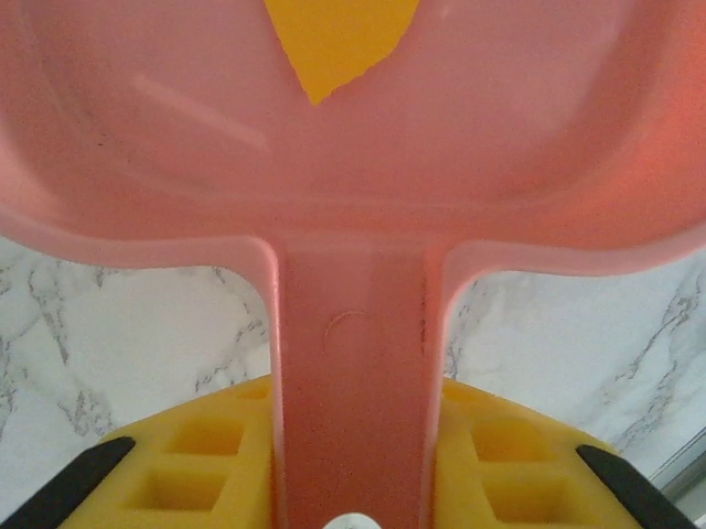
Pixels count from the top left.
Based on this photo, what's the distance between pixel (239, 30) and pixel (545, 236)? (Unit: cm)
Looks like 7.0 cm.

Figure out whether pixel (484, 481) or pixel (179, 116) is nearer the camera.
Pixel (484, 481) is closest.

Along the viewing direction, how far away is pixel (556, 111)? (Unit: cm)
Pixel (556, 111) sits about 8.9 cm away.

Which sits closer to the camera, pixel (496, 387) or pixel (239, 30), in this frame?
Pixel (239, 30), it seems.

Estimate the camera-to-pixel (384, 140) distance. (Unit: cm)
9.0 cm from the camera.

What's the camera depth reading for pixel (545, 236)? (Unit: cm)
7.2 cm, roughly.

